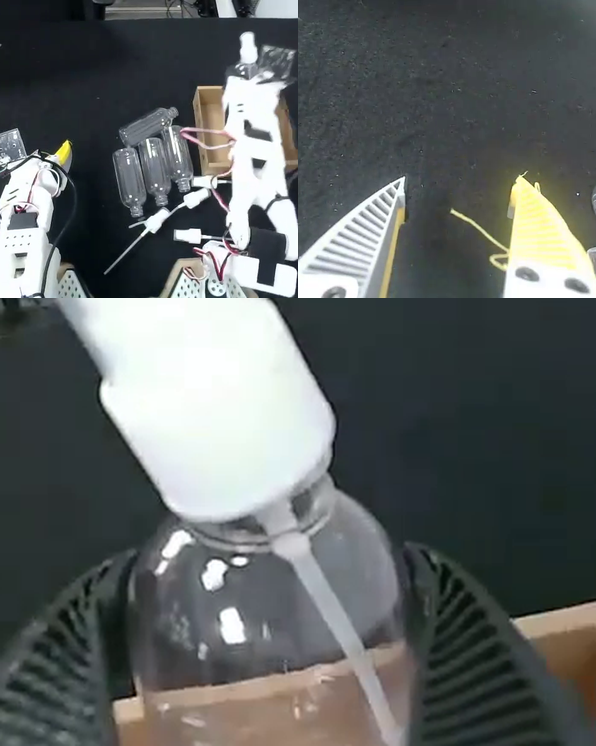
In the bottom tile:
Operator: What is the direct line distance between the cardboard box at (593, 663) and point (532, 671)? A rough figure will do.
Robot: 12 centimetres
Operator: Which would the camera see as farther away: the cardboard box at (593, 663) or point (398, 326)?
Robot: point (398, 326)
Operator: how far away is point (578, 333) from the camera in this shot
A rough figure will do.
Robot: 34 centimetres
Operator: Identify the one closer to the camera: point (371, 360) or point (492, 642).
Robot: point (492, 642)
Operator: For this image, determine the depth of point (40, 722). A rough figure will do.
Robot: 9 centimetres
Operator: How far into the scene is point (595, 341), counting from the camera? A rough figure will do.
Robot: 34 centimetres
